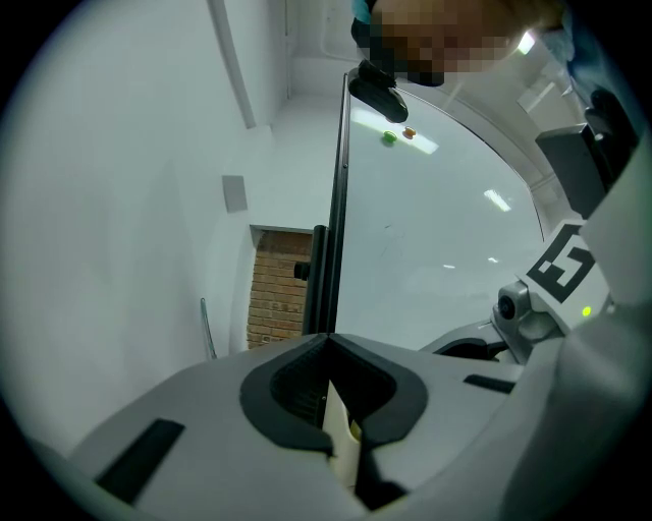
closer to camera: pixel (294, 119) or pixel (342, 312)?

pixel (342, 312)

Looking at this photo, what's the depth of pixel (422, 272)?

206 mm

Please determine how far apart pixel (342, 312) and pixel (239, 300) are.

897 mm

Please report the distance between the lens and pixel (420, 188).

233 mm

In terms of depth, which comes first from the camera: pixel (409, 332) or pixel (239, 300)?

pixel (409, 332)

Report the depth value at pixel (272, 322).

945 mm

